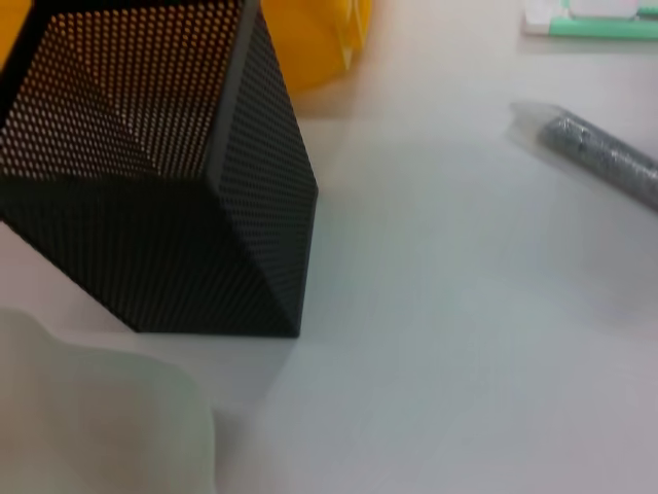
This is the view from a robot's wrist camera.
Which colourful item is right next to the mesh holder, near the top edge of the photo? A shiny yellow-orange item.
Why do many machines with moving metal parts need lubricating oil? Oil reduces friction between the moving parts, so they wear less and stay cooler.
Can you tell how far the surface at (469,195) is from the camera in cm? The depth is 26.3 cm.
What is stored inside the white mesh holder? The mesh holder is black, and it looks empty.
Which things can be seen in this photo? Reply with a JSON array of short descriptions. ["black mesh holder", "yellow-orange shiny item", "grey pen-like object", "green and white item", "pale translucent item", "white surface"]
